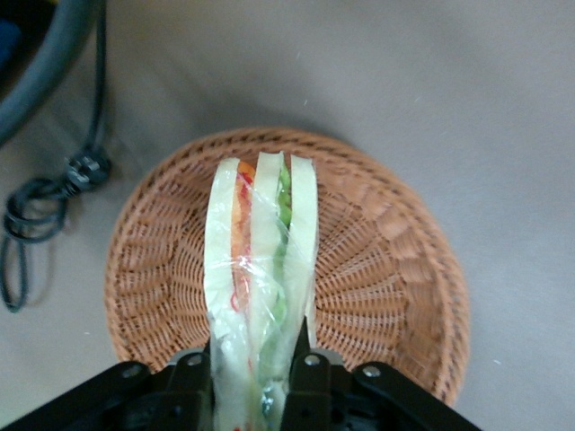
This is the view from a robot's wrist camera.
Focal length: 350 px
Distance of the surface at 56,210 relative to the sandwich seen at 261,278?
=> around 33.8 cm
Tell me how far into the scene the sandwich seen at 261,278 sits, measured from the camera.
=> around 12.8 cm
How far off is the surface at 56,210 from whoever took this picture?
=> around 36.7 cm
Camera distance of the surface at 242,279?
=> around 12.8 cm
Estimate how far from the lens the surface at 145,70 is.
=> around 32.1 cm
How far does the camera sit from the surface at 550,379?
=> around 27.8 cm
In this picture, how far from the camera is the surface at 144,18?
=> around 31.4 cm
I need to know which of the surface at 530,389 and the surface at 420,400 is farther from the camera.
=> the surface at 530,389
